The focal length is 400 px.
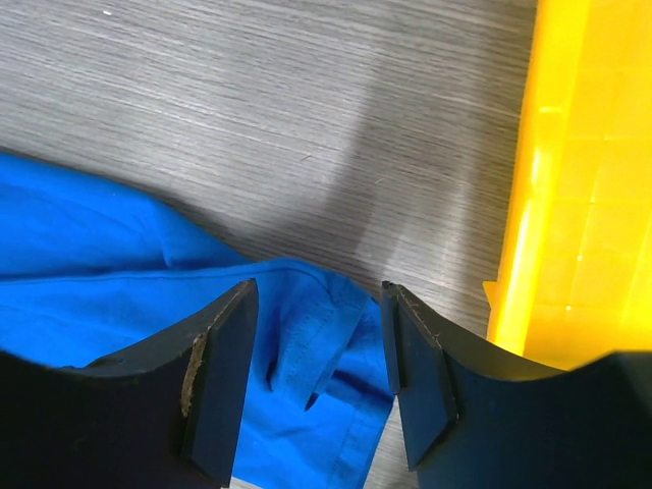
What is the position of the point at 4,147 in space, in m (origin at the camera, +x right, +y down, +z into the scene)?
(-0.198, -0.060, 0.243)

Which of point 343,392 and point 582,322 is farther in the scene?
point 343,392

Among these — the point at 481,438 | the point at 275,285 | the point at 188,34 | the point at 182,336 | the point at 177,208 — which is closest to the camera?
the point at 481,438

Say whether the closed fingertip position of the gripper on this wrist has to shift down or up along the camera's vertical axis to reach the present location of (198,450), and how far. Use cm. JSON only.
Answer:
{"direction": "down", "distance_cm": 2.5}

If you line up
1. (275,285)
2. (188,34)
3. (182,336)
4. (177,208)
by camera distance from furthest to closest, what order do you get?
(177,208) > (188,34) > (275,285) > (182,336)

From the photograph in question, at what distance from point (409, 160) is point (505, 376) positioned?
0.145 m

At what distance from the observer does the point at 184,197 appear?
22.8 cm

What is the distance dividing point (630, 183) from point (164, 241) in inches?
9.04

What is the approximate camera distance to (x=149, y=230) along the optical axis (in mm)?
230

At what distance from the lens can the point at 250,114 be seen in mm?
204

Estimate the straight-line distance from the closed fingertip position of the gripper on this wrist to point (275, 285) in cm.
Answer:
2.9

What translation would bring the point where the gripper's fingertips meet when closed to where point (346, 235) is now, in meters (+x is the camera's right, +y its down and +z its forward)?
(0.013, -0.022, 0.066)

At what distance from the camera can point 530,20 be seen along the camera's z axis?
0.166 m

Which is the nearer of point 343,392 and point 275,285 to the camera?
point 275,285

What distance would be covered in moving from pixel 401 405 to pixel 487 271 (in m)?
0.109

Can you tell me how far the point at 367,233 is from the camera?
21.3 cm

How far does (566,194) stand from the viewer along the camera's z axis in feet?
0.604

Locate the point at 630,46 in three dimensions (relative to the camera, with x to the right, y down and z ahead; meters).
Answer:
(0.123, -0.080, 0.161)

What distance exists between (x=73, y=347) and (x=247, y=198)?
0.182m

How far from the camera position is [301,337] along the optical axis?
0.554 feet

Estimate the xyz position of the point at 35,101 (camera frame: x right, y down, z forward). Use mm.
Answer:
(-168, -82, 227)

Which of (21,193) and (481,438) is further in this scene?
(21,193)

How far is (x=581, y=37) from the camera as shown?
11.2 cm

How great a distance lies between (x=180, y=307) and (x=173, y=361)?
0.146 meters

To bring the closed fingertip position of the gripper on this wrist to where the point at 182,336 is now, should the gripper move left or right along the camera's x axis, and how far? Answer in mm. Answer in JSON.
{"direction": "left", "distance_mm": 31}

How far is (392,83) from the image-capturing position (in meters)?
0.185

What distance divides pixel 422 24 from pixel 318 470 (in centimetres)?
26.8
